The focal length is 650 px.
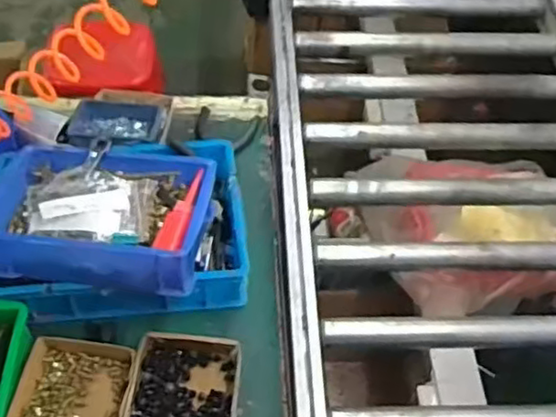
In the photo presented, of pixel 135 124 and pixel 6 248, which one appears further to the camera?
pixel 135 124

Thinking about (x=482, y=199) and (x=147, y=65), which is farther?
(x=147, y=65)

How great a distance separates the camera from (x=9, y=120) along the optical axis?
1.107 meters

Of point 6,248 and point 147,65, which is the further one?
point 147,65

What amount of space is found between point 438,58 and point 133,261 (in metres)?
1.471

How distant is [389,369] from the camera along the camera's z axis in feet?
5.863

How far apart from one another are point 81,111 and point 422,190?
0.626 metres

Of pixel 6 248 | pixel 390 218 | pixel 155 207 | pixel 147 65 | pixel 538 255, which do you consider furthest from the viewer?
pixel 147 65

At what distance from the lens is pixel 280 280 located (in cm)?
101.1

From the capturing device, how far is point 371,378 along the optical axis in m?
1.772

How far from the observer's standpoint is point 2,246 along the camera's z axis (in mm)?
828

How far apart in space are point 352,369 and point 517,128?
79.0 centimetres

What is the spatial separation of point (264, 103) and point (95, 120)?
32.1cm

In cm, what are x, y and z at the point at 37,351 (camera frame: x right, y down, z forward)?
(-32.6, 19.4, 85.1)

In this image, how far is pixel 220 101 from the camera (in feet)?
4.180

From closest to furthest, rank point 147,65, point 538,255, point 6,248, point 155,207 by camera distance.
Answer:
point 6,248 < point 155,207 < point 538,255 < point 147,65

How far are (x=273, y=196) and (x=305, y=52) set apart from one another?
20.56 inches

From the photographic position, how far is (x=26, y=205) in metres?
0.900

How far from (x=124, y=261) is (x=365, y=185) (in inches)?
20.78

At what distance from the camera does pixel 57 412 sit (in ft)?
2.679

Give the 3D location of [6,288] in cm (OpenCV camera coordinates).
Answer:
(-37.6, 11.1, 87.8)

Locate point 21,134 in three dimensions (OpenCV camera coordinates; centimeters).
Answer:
(-43.4, -12.1, 110.7)

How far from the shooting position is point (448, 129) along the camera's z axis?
1313 millimetres
